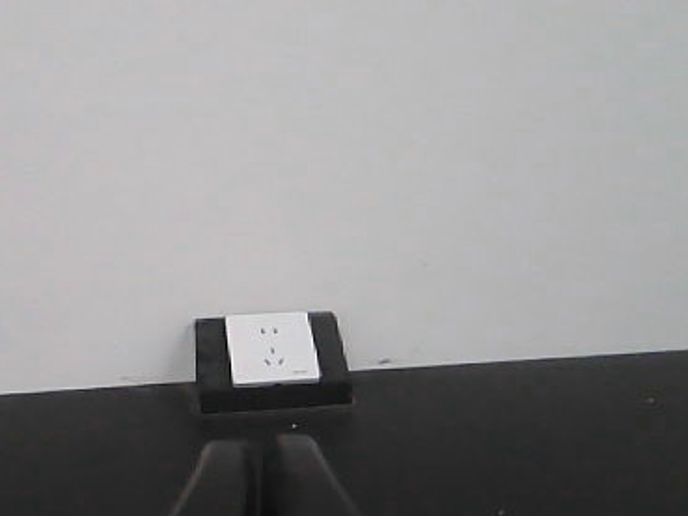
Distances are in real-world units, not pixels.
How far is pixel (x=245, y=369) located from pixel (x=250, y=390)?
1in.
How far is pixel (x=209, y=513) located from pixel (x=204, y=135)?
33in.
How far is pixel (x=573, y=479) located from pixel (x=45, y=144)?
22in.
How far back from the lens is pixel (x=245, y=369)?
35in.
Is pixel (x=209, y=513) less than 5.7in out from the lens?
Yes.
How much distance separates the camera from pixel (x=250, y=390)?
35in.
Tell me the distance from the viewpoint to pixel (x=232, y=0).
35in.
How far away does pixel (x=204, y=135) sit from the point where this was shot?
35in.
